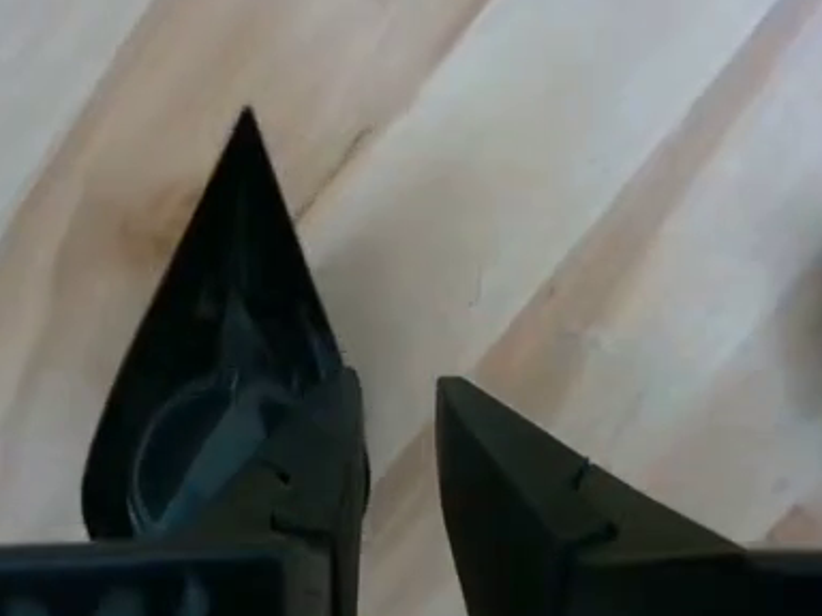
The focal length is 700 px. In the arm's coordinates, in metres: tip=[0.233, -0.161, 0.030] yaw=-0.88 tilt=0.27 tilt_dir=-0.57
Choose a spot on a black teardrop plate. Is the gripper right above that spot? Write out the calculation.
Black teardrop plate: pixel (215, 298)
Where the gripper would land: (342, 321)
Offset right in the picture ≈ -0.027 m
Offset up in the picture ≈ 0.010 m
Picture right, in the arm's axes = (cos(yaw), sin(yaw)) = (cos(-0.88), sin(-0.88)) = (0.637, -0.771)
Picture up, in the arm's axes = (-sin(yaw), cos(yaw)) = (0.771, 0.637)
Move = offset right × picture right + offset up × picture up = -0.027 × (0.637, -0.771) + 0.010 × (0.771, 0.637) = (-0.009, 0.027) m
Goal = tip + move = (0.233, -0.161) + (-0.009, 0.027) = (0.224, -0.134) m
Distance to move = √((-0.009)² + 0.027²) = 0.028 m
Lined up (within 0.02 m)? 0.028 ≥ 0.02, so no
